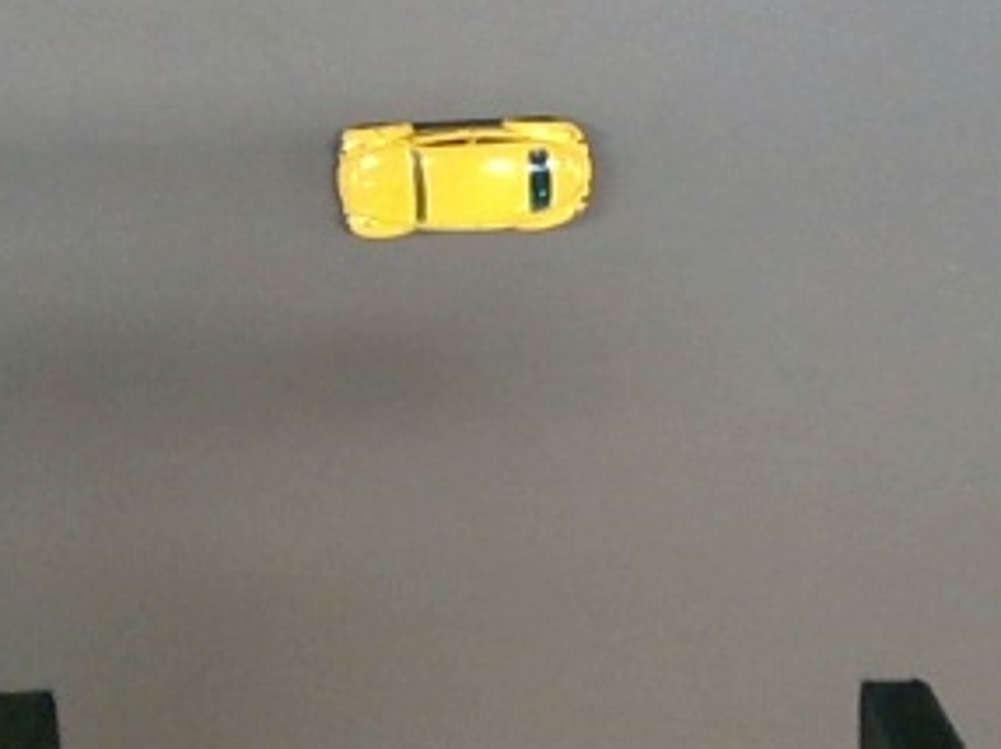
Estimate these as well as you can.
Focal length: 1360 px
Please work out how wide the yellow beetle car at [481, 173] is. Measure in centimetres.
4.4
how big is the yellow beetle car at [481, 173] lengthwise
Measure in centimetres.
10.4
